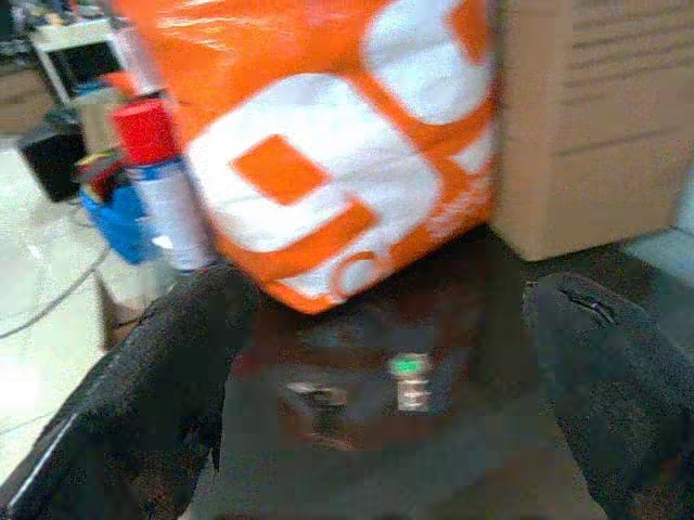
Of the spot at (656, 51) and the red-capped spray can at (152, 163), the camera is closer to the spot at (656, 51).
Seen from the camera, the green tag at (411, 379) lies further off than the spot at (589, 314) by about 30.7 cm.
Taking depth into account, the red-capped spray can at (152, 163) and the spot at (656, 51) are 46.6 cm apart.
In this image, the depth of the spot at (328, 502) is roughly 31.8 cm.
